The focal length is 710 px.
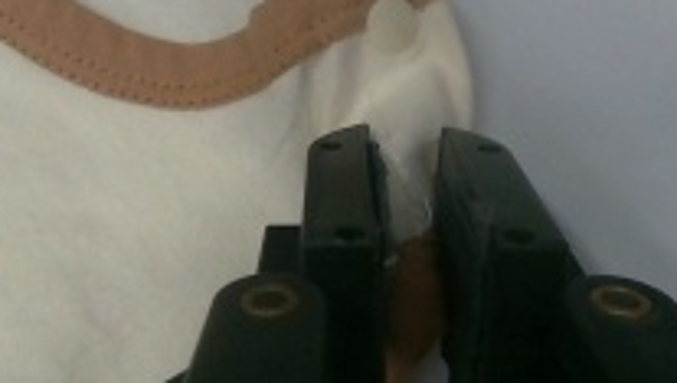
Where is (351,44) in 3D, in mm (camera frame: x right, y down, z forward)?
(2, -21, 101)

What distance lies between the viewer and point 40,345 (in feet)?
0.341

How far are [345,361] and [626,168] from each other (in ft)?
0.206

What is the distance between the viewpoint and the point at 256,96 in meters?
0.118

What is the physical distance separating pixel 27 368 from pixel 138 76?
1.92 inches

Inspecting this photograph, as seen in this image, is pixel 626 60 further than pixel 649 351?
Yes

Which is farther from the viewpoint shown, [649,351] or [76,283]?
[76,283]

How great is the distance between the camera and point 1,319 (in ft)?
0.345

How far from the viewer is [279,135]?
0.376 feet

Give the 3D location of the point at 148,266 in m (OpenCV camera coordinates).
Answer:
(-0.029, 0.011, 0.108)

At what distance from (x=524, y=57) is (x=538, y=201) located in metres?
0.049

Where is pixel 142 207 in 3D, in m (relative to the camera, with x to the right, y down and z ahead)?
(-0.031, 0.002, 0.111)

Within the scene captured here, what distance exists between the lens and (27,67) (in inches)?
4.71

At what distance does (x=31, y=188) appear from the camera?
112 mm

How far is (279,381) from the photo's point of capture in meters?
0.061

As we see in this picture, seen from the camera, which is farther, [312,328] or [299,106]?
[299,106]

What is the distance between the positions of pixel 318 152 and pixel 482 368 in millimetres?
34

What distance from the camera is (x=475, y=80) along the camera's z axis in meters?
0.108

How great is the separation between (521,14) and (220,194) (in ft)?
0.200

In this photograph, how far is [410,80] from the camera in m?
0.098

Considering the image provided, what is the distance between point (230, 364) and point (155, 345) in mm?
46
